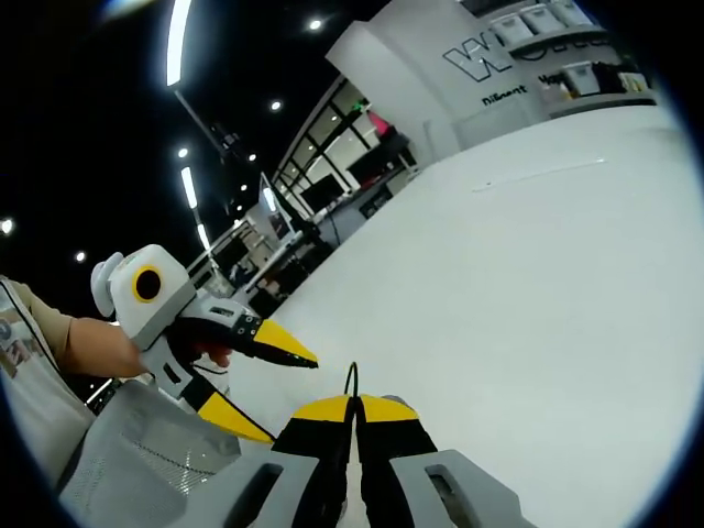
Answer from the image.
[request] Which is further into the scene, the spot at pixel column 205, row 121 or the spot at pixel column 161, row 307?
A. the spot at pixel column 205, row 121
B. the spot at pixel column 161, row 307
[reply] A
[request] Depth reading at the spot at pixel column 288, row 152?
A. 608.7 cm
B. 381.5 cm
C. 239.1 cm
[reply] B
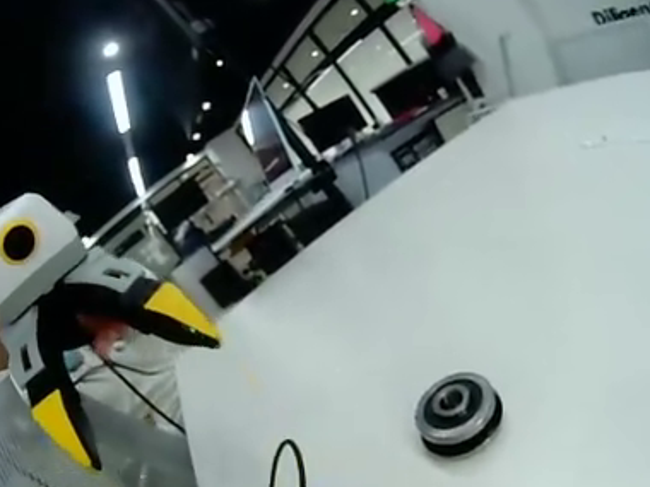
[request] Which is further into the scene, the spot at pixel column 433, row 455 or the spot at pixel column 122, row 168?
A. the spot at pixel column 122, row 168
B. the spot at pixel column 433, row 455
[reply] A
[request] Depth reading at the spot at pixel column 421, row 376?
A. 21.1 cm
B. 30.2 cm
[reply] A
